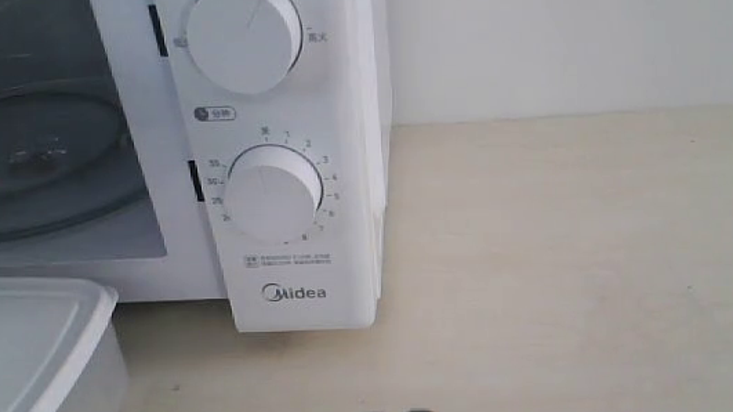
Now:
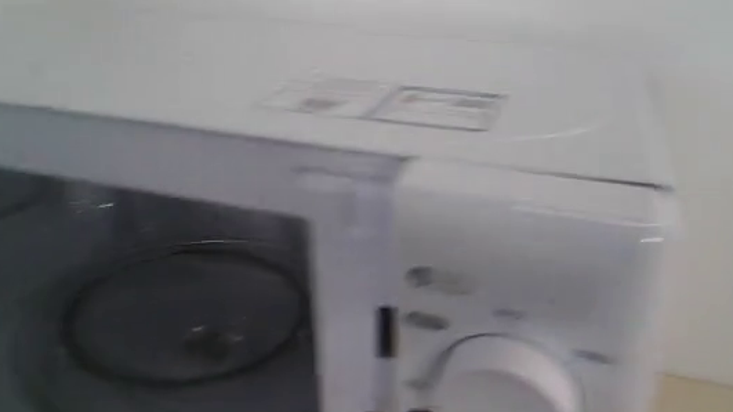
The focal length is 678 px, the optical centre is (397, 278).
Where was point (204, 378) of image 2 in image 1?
[37, 184]
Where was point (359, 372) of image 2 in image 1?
[136, 44]
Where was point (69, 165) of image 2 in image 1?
out of view
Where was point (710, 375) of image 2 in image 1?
[493, 114]
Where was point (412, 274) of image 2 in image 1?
out of view
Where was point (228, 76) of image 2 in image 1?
out of view
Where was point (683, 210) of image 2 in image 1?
out of view
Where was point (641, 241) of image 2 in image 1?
out of view
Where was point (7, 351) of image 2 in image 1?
out of view
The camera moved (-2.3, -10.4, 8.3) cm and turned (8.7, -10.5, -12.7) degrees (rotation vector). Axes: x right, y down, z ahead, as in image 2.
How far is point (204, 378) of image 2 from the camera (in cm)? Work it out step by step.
Match in image 1: (37, 184)
Lens distortion: small
With the camera's turn undone = (37, 184) rotated by (-8.7, 10.5, 12.7) degrees = (203, 233)
Disparity in y = 233 - 378 = -145 px
Pixels from centre = 233 - 278 = -45 px
Depth = (focal length * move down - pixels from centre * move ahead) / disparity = (678 * (-10.4) - (-45) * 8.3) / (-145) = (-7051.2 - (-373.5)) / (-145) = -6677.7 / (-145) = 46.1 cm
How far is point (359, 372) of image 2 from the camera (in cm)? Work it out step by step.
Match in image 1: (136, 44)
Lens distortion: small
With the camera's turn undone = (136, 44) rotated by (-8.7, 10.5, 12.7) degrees = (319, 128)
Disparity in y = 128 - 372 = -244 px
Pixels from centre = 128 - 278 = -150 px
Depth = (focal length * move down - pixels from centre * move ahead) / disparity = (678 * (-10.4) - (-150) * 8.3) / (-244) = (-7051.2 - (-1245)) / (-244) = -5806.2 / (-244) = 23.8 cm
